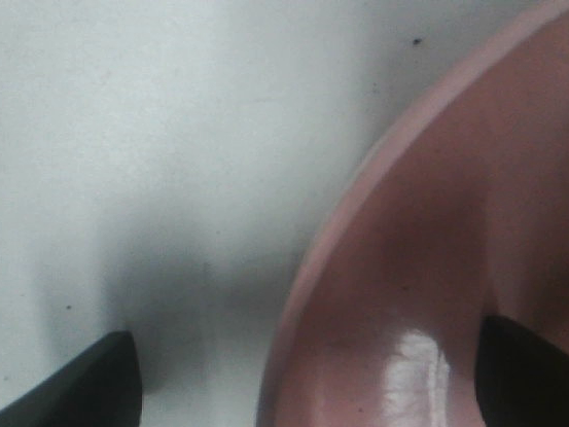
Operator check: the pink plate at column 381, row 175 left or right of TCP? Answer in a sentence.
To center on the pink plate at column 381, row 175, the arm must translate right.
